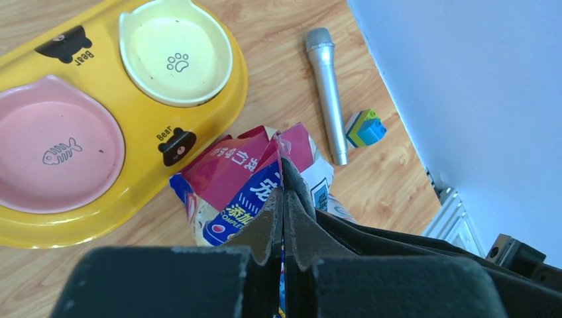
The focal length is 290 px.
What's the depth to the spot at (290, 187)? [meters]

0.137

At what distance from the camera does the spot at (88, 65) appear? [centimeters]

30.4

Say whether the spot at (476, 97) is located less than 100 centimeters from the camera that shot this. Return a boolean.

true

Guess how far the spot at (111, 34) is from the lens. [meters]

0.316

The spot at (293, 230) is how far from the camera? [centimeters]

9.1

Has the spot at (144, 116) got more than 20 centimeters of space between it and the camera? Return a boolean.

true

